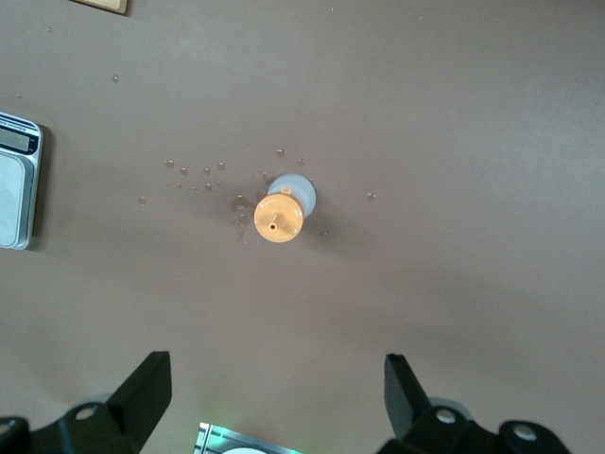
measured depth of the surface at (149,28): 51 centimeters
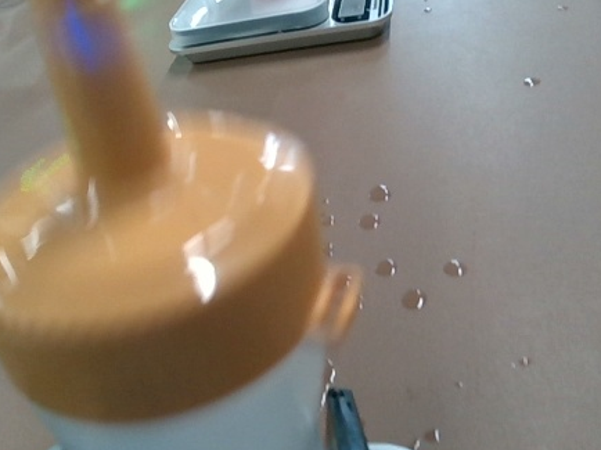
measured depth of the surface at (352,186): 32 centimeters
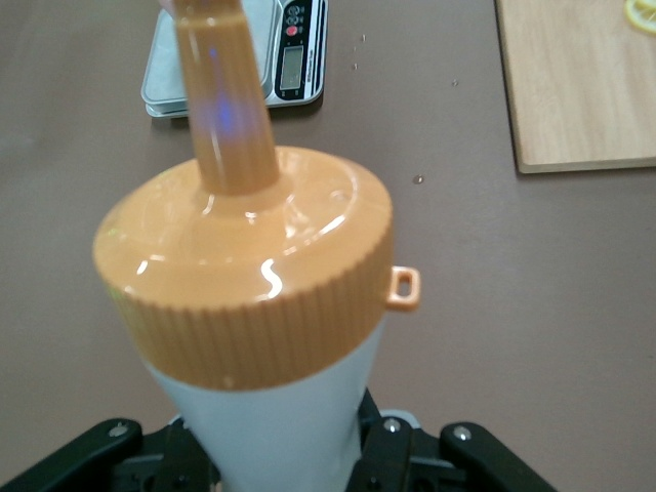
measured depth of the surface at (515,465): 10 centimeters
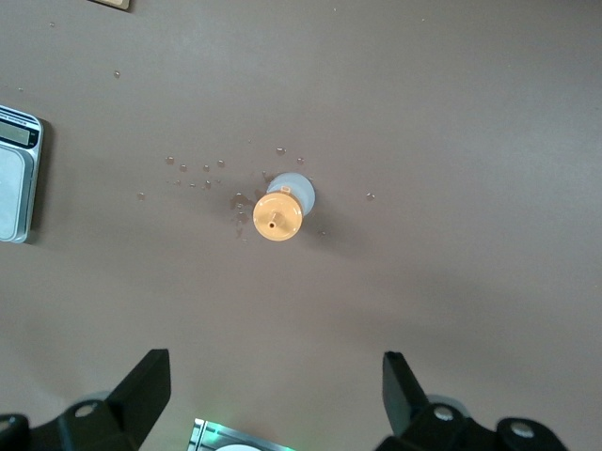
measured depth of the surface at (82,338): 63 centimeters
